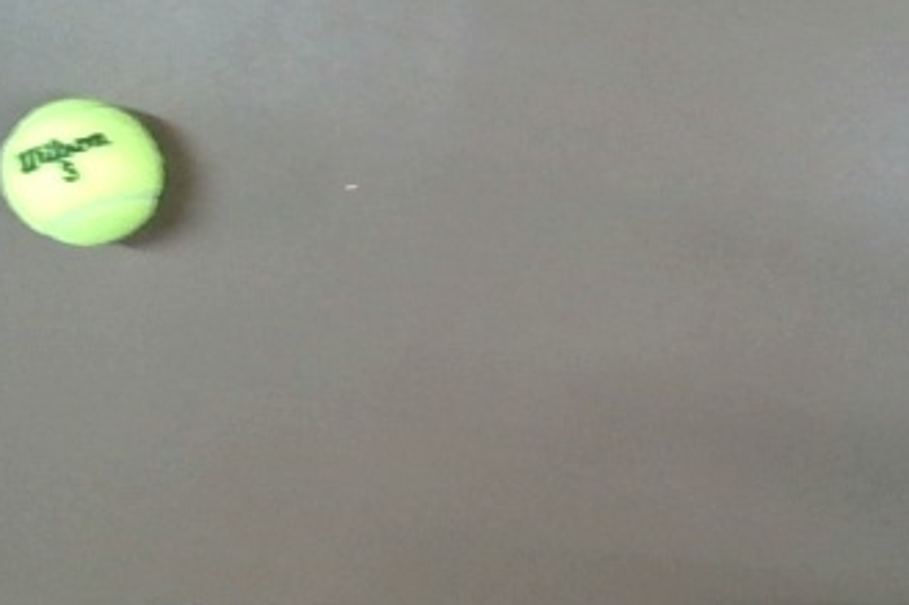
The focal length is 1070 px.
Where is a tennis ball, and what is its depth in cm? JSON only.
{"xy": [81, 167], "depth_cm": 48.1}
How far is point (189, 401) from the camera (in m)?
0.560
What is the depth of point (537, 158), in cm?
54.8
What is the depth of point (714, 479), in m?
0.578
